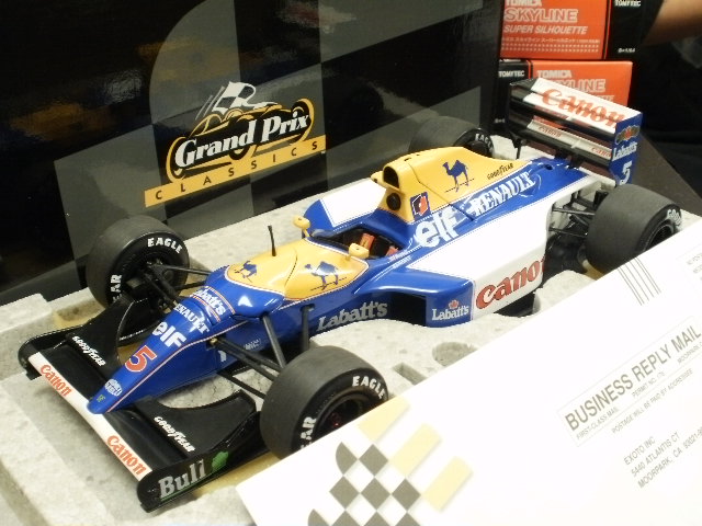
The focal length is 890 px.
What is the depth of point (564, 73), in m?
0.55
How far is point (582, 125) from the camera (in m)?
0.37
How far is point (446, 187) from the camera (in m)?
0.33
